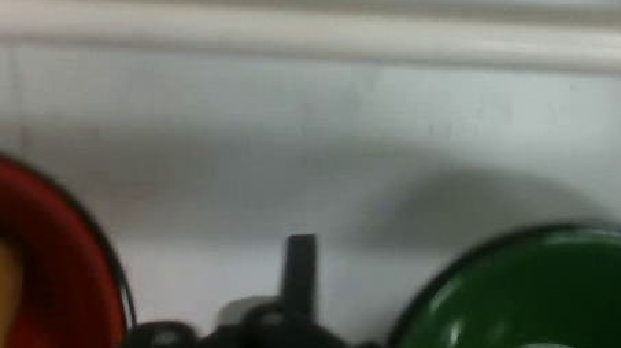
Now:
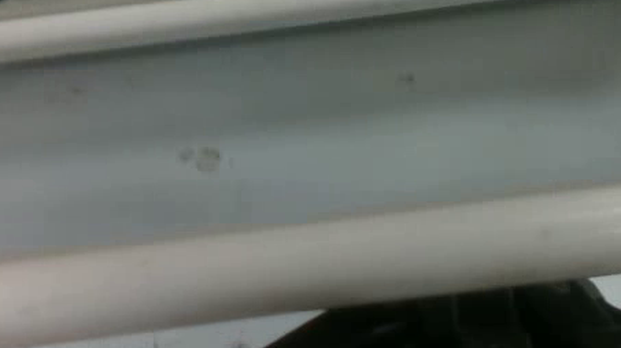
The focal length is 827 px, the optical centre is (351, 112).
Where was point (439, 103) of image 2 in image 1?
out of view
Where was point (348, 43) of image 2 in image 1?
out of view
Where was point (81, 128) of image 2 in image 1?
out of view
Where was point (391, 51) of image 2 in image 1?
out of view
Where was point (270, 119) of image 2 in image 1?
out of view
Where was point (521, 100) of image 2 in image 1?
out of view
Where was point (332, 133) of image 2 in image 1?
out of view
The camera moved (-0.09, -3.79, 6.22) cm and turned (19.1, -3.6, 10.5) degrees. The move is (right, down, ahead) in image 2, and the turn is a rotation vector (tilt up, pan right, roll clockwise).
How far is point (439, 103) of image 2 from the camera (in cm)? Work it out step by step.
In image 1: out of view, so can't triangulate
Estimated depth ≈ 38.4 cm
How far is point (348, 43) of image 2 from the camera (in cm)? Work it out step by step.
In image 1: out of view, so can't triangulate
Estimated depth ≈ 41.1 cm
